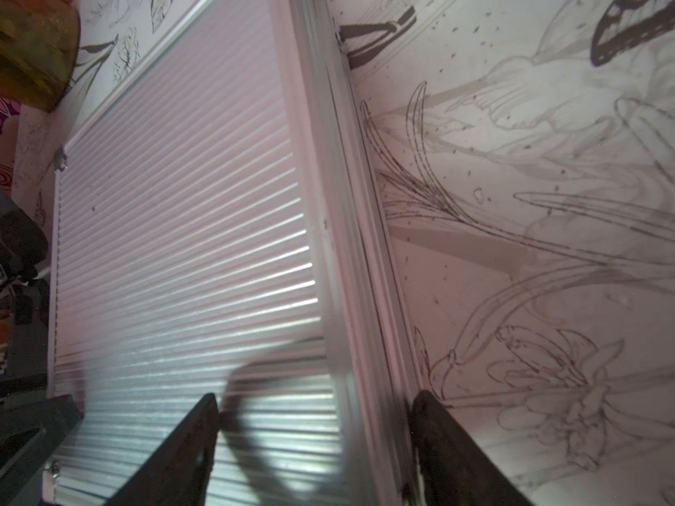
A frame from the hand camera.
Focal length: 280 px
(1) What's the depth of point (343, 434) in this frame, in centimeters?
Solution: 9
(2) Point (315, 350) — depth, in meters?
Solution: 0.09
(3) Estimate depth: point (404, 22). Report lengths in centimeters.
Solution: 15
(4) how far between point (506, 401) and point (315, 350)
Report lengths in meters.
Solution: 0.08
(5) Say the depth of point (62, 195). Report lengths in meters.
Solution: 0.18
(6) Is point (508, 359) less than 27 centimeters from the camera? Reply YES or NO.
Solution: YES
